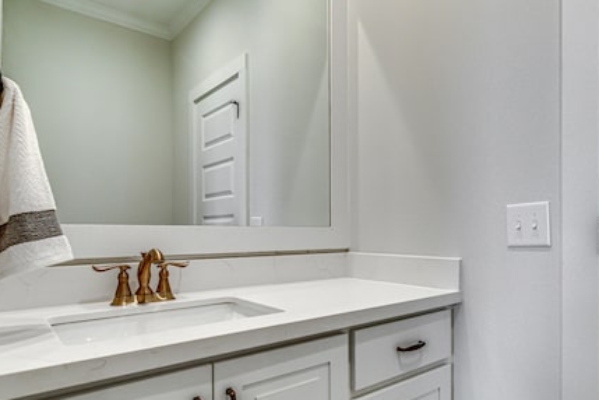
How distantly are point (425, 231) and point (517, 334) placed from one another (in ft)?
1.37

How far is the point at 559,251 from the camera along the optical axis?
97 centimetres

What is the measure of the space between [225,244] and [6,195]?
2.11 feet

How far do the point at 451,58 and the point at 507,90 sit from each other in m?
0.23

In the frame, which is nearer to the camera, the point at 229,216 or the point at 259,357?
the point at 259,357

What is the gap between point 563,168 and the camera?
970 millimetres

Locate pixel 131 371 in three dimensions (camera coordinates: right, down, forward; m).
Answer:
(-0.26, 0.27, 0.67)

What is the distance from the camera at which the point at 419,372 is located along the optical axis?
1.09 m

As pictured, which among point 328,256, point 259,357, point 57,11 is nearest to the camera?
point 259,357

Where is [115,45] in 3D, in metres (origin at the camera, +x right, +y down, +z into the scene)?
(-0.49, -0.42, 1.25)

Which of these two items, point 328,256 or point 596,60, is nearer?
point 596,60

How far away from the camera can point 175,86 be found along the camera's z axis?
4.31ft

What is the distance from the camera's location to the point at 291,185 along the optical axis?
154cm

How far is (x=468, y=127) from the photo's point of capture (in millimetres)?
1203

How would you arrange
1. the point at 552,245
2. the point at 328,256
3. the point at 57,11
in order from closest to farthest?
the point at 552,245
the point at 57,11
the point at 328,256

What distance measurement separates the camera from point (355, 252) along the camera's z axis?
159 cm

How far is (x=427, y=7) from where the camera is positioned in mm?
1360

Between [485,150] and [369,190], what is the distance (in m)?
0.50

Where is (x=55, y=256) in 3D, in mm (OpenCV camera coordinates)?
(-407, 99, 756)

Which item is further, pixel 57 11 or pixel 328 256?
pixel 328 256

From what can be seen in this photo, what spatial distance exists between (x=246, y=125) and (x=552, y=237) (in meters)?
1.00

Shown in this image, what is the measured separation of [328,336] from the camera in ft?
3.00

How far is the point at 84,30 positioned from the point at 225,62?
392mm
